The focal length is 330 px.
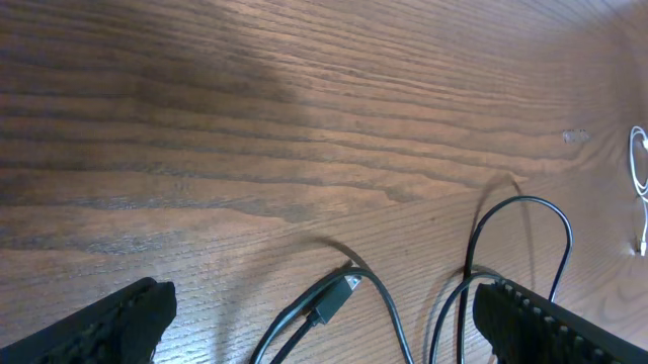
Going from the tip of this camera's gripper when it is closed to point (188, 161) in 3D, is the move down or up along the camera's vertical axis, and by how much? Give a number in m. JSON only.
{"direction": "up", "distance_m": 0.044}

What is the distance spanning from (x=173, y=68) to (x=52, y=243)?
0.092 metres

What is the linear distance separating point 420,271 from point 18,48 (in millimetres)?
257

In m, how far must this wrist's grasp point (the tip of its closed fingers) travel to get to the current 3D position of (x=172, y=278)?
0.093

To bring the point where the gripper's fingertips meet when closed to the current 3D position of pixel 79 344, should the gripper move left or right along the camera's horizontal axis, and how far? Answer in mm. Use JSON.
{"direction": "left", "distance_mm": 46}

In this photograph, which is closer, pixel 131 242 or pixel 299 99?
pixel 131 242

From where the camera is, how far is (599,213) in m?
0.468

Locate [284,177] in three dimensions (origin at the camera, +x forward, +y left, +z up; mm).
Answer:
(189, 24, 3)

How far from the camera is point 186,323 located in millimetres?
156

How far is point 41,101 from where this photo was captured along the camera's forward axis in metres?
0.130

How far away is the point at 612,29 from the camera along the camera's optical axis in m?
0.545

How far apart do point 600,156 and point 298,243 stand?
1.707 ft

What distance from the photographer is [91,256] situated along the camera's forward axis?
0.136 m

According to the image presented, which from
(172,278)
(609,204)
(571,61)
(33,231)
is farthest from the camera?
(609,204)

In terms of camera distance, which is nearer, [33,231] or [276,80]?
[33,231]

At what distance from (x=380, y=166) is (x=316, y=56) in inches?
3.34

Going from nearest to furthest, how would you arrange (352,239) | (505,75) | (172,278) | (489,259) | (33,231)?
1. (33,231)
2. (172,278)
3. (352,239)
4. (489,259)
5. (505,75)

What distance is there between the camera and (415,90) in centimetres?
25.6

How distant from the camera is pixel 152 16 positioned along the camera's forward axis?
15.4 centimetres

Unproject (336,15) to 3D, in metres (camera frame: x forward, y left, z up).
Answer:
(0.216, -0.007, 0.110)

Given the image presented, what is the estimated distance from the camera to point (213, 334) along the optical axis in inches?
6.39

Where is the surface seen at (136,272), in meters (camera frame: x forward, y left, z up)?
(0.145, 0.085, -0.040)

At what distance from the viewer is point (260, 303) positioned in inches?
6.97

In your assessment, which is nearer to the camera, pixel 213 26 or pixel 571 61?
pixel 213 26

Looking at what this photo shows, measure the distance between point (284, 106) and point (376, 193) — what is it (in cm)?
8.7

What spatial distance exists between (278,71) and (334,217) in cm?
9.4

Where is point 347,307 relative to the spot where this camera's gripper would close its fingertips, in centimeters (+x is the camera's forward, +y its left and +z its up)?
(11.4, -1.4, -4.7)
